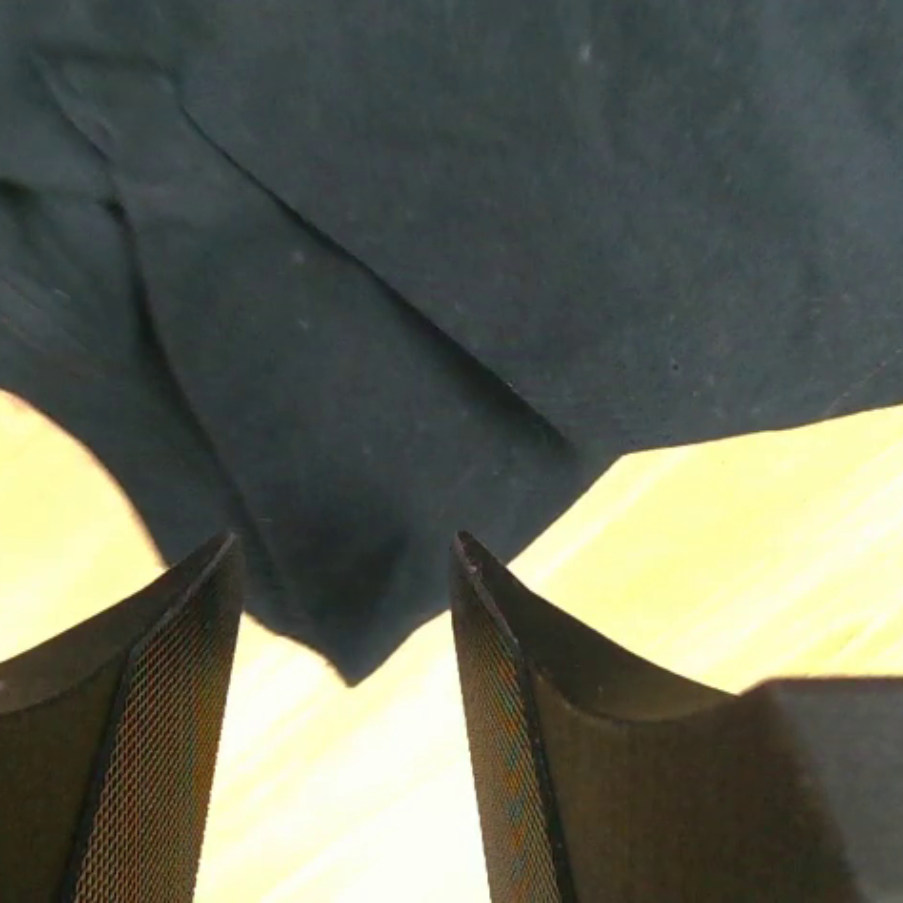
Q: Give the distance from the end effector fingertips to the black cloth at (521,218). Report lengths in inches.
A: 3.1 in
